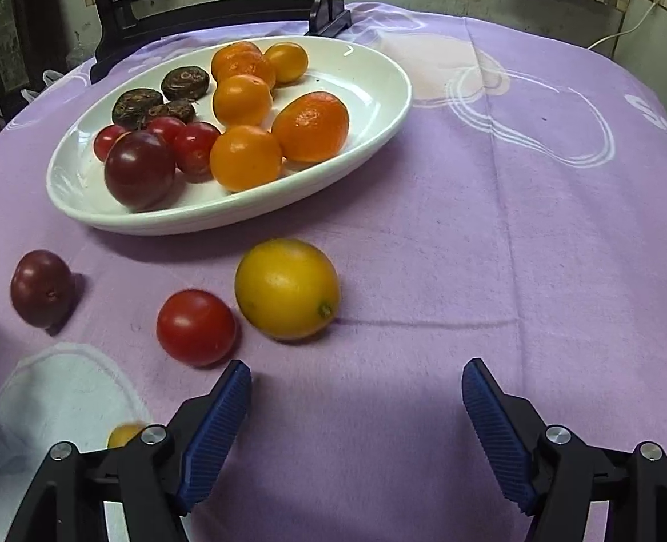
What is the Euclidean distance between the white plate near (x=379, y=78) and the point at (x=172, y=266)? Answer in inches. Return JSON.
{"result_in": 7.5}
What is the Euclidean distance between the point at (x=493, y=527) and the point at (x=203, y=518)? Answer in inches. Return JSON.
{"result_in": 4.0}
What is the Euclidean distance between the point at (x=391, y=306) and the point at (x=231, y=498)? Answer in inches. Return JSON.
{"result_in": 3.9}
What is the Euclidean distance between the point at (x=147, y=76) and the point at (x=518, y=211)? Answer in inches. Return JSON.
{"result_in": 12.8}
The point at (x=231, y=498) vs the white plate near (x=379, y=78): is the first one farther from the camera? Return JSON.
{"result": false}
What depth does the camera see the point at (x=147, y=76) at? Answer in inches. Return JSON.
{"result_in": 10.2}
